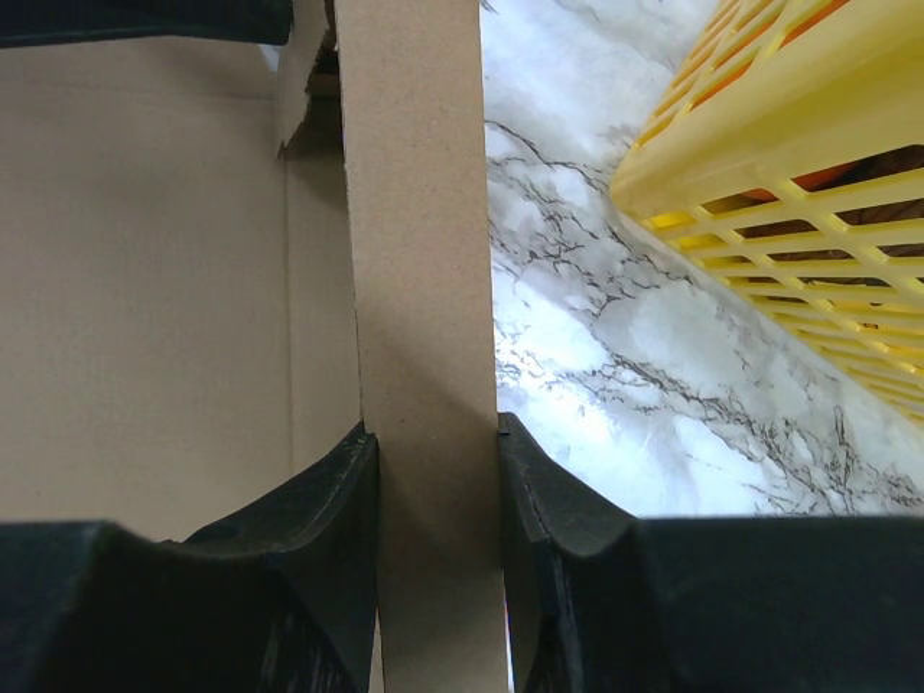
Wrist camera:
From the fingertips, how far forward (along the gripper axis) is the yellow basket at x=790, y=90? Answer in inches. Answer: ~1.5 inches.
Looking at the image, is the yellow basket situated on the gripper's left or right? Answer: Right.
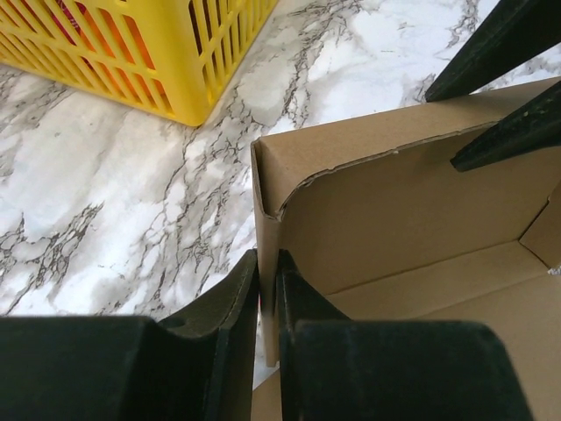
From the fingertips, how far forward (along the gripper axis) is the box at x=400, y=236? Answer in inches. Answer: ~1.2 inches.
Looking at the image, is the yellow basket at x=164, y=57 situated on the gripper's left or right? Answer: Left.
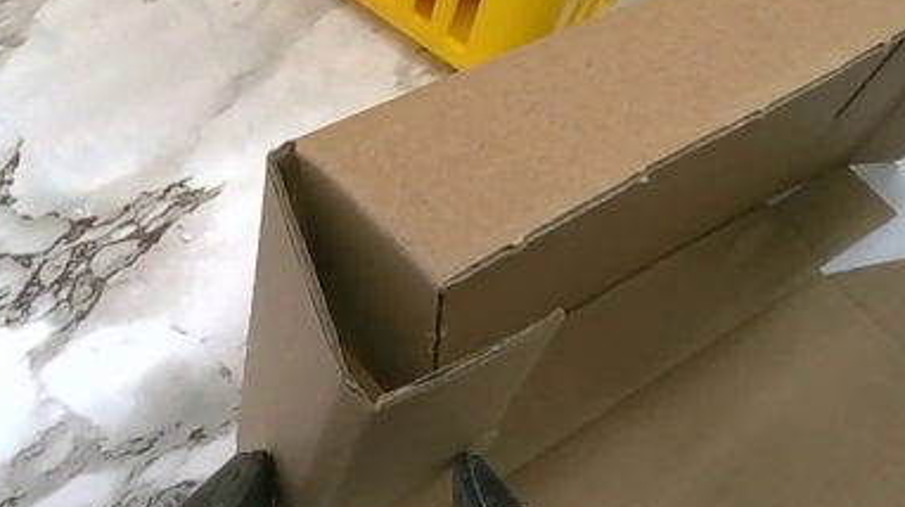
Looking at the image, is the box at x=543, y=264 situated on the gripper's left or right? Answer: Right.
